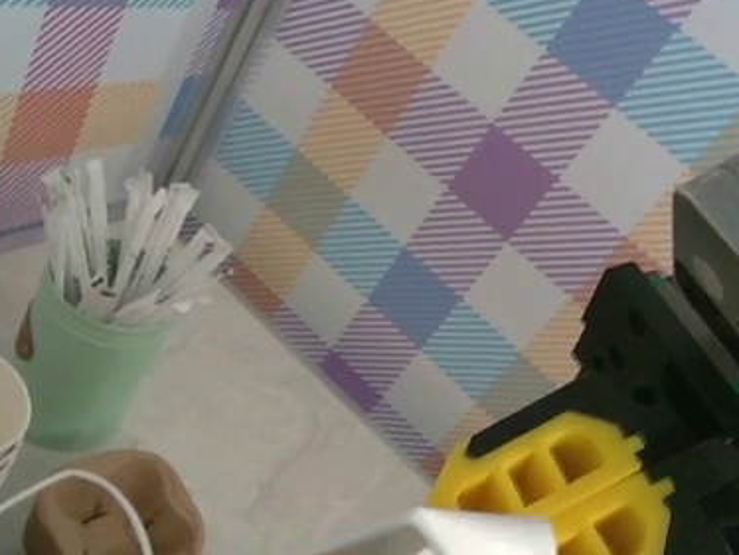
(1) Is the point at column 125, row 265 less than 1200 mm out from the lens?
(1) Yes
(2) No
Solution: 1
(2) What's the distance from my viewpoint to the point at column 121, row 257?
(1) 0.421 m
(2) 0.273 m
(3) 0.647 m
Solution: 3
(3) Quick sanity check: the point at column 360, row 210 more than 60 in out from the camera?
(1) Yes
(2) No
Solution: 2
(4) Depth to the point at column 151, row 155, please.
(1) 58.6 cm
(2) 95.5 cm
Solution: 2
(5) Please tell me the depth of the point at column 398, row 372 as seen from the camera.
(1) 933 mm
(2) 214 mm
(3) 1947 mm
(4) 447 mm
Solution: 1
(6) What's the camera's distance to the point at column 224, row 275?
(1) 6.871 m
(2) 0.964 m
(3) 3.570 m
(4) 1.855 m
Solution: 2
